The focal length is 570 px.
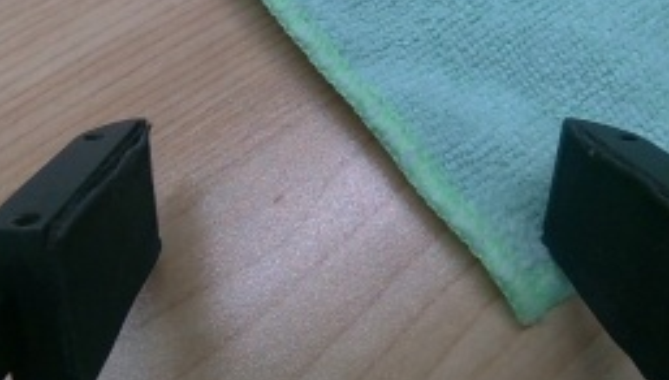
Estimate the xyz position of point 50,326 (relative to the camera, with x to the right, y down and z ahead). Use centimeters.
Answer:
(-3.4, 1.6, 6.7)

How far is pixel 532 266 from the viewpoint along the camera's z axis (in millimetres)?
99

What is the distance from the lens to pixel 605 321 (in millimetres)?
83

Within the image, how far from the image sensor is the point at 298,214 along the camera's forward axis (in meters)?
0.11

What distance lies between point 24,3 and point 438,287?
11.1cm

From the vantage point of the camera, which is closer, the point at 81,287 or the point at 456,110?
the point at 81,287

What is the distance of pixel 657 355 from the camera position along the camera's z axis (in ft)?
0.24

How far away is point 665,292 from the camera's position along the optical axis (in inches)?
2.83

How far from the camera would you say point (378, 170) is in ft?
0.36

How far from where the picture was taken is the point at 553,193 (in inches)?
3.56

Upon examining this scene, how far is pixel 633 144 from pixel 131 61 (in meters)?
0.10

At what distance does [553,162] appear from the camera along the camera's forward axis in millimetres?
98

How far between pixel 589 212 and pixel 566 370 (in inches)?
1.24

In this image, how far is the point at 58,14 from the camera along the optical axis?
0.407 feet

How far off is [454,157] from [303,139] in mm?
31

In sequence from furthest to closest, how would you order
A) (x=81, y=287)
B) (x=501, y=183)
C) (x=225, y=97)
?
(x=225, y=97)
(x=501, y=183)
(x=81, y=287)

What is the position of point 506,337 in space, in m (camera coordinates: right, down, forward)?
(0.030, 0.026, 0.101)

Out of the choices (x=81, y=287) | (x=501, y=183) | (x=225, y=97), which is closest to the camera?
(x=81, y=287)

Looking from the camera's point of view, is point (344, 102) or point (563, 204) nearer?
point (563, 204)

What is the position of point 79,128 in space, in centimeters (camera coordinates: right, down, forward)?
(-5.3, -1.3, 11.4)

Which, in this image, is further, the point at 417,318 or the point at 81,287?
the point at 417,318

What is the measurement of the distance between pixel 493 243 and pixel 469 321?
1.4 cm
